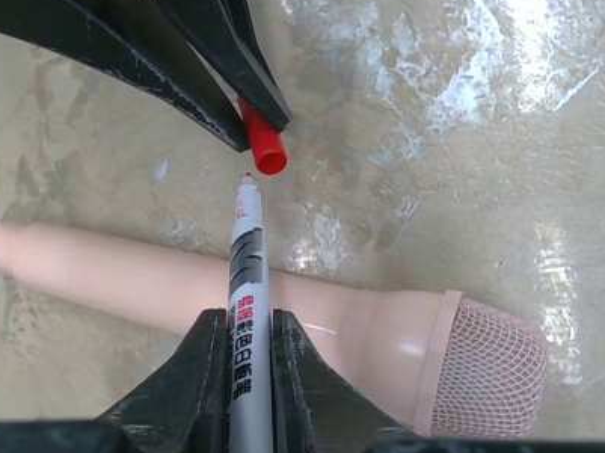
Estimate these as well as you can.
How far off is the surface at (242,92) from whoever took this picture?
18.7cm
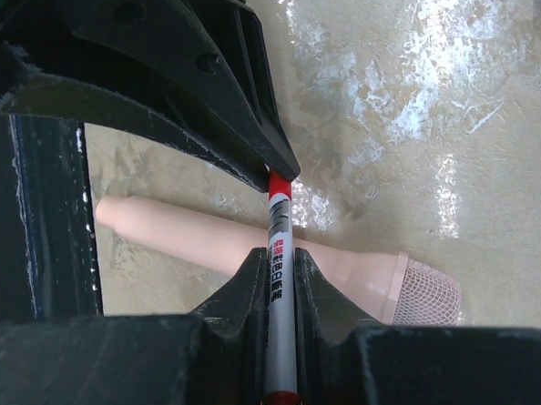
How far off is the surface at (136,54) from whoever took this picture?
10.4cm
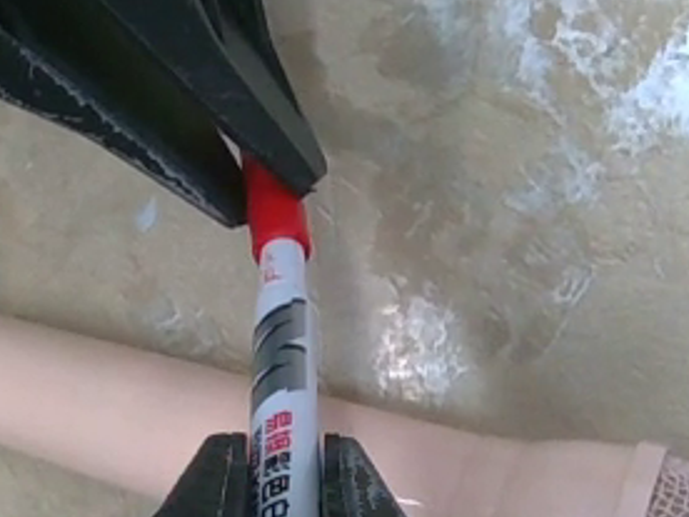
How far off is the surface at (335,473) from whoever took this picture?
12.4cm
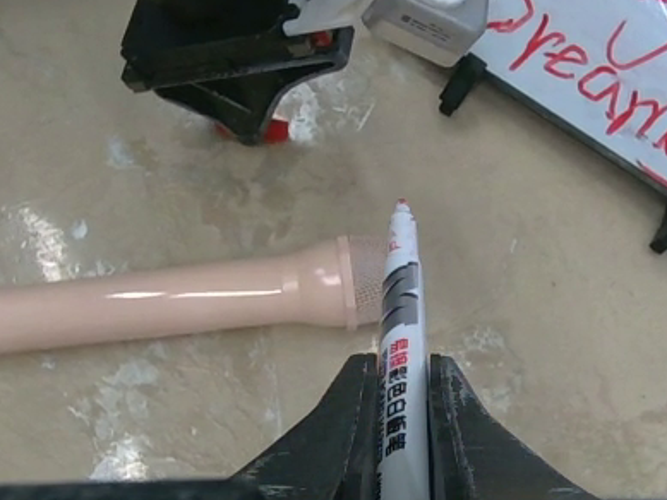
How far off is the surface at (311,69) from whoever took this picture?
28.8cm
